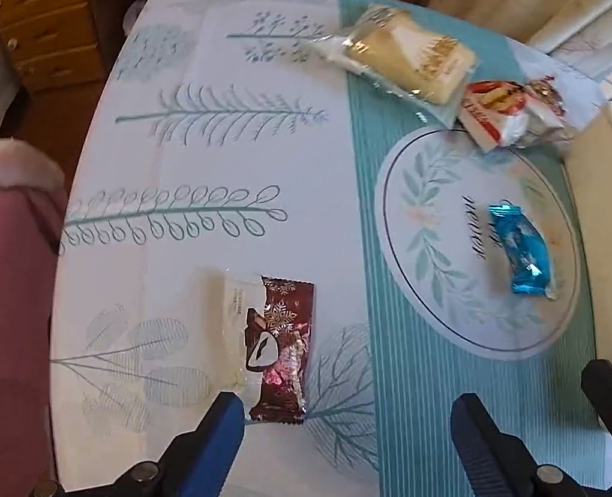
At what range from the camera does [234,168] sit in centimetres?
24.3

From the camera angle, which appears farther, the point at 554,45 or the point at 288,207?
the point at 554,45

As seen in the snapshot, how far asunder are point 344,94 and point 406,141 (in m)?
0.06

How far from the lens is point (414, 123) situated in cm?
28.6

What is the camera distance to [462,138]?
0.29 m

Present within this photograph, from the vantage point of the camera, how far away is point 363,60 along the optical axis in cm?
27.3

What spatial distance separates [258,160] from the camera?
24.8 cm

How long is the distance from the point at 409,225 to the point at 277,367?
13.2cm

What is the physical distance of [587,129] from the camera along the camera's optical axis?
0.27m

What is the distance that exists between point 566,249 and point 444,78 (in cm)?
18.6

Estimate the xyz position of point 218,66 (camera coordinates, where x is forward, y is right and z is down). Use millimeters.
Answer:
(276, -75, -153)

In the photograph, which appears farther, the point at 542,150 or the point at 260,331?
the point at 542,150

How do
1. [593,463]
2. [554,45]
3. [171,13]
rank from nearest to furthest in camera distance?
1. [593,463]
2. [171,13]
3. [554,45]

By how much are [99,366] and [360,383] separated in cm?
15.7

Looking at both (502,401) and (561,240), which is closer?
(502,401)

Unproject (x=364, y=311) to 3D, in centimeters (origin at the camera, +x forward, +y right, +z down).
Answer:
(22.2, 3.6, 3.8)

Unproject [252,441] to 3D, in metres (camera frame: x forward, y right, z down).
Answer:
(0.184, -0.032, 0.106)

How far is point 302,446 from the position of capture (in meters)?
0.19

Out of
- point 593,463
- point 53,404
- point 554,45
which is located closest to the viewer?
point 53,404

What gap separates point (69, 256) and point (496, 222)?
0.30m

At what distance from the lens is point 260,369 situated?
18.6cm

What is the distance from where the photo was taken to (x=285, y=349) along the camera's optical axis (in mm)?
196

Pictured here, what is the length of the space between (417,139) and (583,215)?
0.18m
